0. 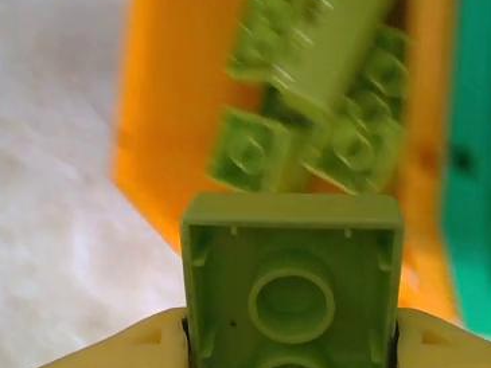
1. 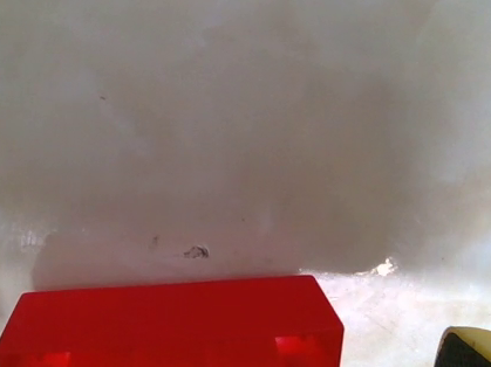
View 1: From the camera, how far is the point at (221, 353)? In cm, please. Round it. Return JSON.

{"result_cm": 9}

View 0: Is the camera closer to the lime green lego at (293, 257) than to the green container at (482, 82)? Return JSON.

{"result": true}

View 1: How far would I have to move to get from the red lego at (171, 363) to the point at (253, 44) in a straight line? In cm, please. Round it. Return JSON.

{"result_cm": 6}

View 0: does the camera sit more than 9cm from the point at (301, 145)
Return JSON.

{"result": true}

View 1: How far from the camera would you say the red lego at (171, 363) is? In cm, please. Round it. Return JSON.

{"result_cm": 9}

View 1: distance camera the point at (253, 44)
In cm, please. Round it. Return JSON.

{"result_cm": 9}

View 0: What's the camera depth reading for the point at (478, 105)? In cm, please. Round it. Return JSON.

{"result_cm": 13}

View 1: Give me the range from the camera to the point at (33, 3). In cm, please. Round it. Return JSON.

{"result_cm": 8}

